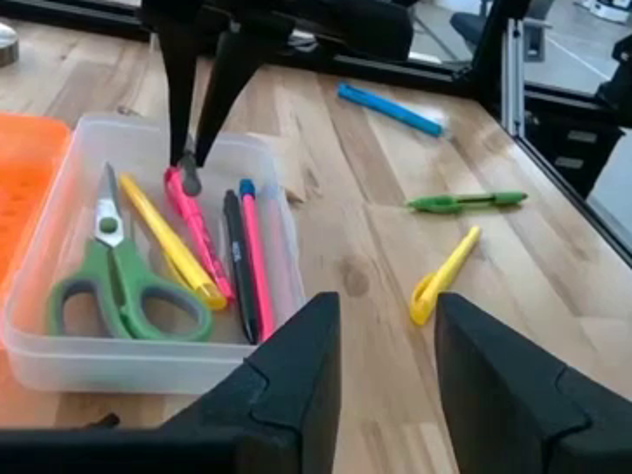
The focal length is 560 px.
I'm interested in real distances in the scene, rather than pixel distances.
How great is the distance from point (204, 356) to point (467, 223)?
28.7 cm

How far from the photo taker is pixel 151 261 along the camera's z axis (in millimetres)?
328

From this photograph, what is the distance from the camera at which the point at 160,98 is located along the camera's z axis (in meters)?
0.537

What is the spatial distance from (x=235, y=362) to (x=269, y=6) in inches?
6.47

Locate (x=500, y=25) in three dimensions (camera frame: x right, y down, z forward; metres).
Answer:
(0.235, -0.269, 0.696)

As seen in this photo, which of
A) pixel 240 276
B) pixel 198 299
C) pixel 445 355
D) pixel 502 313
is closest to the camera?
pixel 445 355

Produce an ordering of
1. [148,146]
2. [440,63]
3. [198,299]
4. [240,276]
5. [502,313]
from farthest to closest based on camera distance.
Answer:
[440,63]
[148,146]
[502,313]
[240,276]
[198,299]

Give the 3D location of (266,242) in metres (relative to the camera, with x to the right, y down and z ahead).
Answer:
(-0.031, 0.003, 0.362)

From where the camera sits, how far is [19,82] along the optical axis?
50.1 centimetres

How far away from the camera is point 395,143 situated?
22.27 inches

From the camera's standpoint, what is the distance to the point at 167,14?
0.251 metres

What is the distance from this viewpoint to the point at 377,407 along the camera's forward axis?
0.282 metres

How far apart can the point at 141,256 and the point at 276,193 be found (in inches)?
3.69

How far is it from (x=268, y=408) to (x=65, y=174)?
306 mm

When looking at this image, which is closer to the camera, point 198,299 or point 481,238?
point 198,299

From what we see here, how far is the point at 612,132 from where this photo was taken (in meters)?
0.801

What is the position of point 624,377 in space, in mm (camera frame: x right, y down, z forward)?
(192, 88, 341)

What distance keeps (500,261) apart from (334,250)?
0.437 ft

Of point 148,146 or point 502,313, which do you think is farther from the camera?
point 148,146

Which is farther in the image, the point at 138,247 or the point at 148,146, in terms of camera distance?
the point at 148,146

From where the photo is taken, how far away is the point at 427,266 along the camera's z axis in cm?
39.6

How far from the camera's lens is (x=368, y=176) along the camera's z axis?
494mm

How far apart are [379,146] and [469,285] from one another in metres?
0.207
